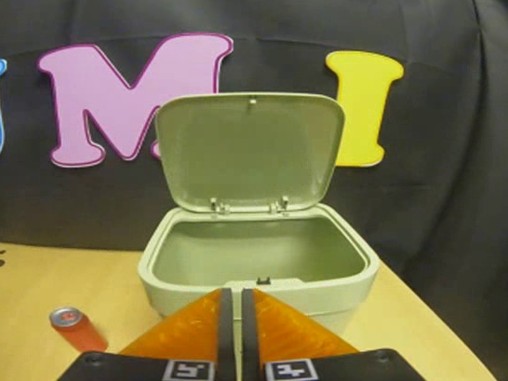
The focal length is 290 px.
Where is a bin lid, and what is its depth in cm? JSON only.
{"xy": [247, 142], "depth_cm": 35.0}
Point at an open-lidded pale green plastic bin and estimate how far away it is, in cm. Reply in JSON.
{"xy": [252, 230], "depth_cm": 39.8}
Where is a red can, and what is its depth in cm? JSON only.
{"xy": [70, 321], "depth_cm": 34.3}
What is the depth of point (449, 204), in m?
0.696
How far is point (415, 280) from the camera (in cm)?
82.5
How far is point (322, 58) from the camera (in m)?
0.487
